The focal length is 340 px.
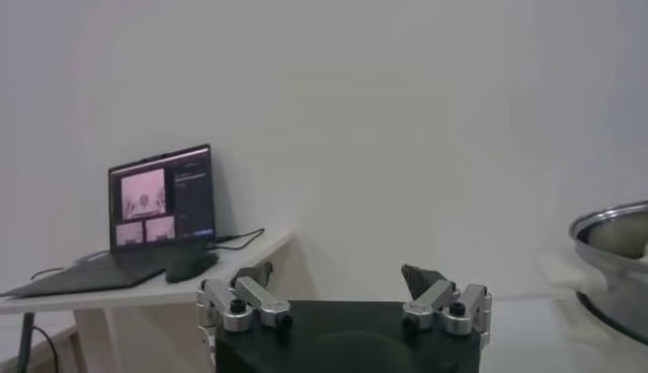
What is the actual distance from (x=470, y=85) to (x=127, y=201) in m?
0.93

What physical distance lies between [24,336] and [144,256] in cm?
40.1

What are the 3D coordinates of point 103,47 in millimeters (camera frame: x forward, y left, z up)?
(975, 649, 426)

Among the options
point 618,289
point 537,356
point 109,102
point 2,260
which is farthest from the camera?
point 2,260

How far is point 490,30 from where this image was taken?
659mm

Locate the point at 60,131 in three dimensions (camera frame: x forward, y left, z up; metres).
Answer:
(1.056, 0.842, 0.194)

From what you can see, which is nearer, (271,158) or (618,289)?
(618,289)

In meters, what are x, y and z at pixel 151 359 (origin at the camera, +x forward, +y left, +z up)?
(0.981, 0.512, -0.494)

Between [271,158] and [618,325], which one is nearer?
[618,325]

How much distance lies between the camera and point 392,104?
729mm

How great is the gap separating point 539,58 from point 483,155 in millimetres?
207

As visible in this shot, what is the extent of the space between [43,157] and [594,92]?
150.6 cm

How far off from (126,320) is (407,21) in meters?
1.12

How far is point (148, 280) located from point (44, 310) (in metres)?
0.21

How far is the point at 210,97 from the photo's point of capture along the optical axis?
2.872 feet

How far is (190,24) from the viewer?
877 millimetres

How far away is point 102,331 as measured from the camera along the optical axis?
35.31 inches

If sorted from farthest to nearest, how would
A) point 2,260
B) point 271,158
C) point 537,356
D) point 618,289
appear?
point 2,260 > point 271,158 > point 537,356 > point 618,289

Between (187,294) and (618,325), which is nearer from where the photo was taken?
(618,325)

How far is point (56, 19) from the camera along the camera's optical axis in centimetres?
102.4

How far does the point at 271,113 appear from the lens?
82.1 cm

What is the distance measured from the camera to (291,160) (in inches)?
32.02

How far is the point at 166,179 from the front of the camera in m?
0.90
